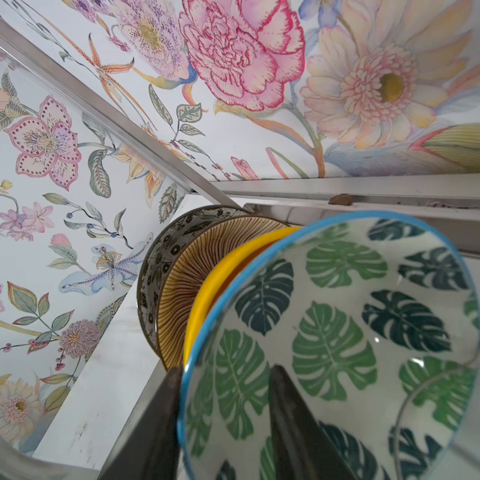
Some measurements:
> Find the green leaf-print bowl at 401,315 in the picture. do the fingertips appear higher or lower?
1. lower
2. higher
1. lower
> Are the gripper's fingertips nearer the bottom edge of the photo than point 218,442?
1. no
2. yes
1. no
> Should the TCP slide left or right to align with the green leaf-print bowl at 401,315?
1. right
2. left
1. right
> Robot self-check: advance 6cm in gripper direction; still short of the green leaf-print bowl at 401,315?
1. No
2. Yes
1. No
